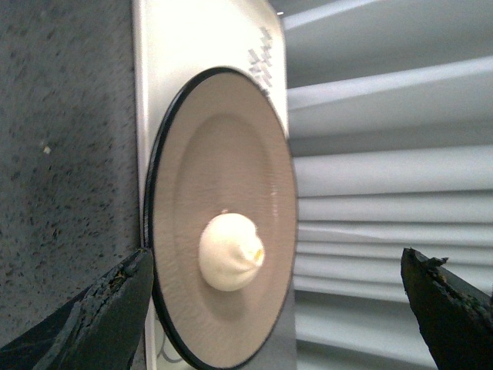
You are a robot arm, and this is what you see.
Is the gap between the fingertips and the bun seen at <229, 252> smaller than 7 centimeters? True or false?
false

Would you say the tray seen at <200, 46> is less than 20 centimeters from the gripper's fingertips? True or false?
false

My fingers vs the plate seen at <224, 163>: how far apart, left to right in cm? Leave out the unit. Count right as positive.
-2.7

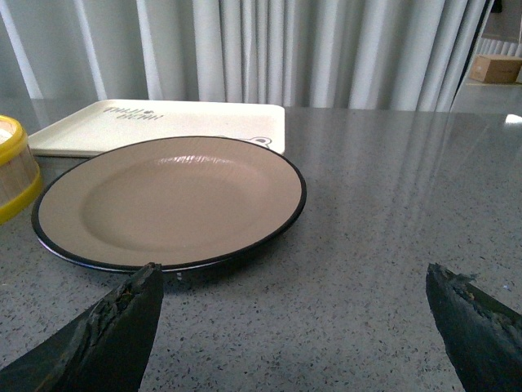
Is the gap between the fingertips and the plate seen at <164, 200> smaller than 50 centimeters? True or false?
true

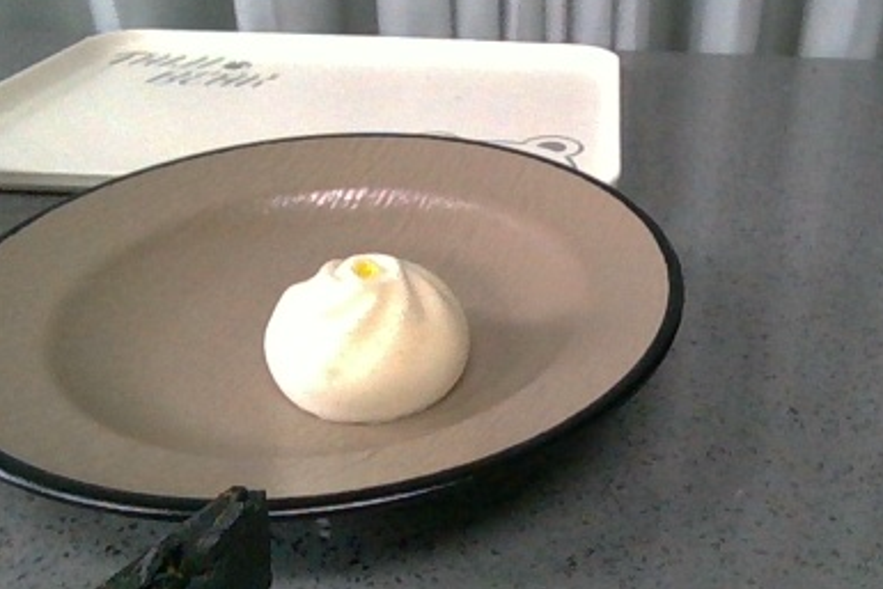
Is the gap between the fingertips and the plate seen at <90, 372> smaller than 30 centimeters? True or false?
true

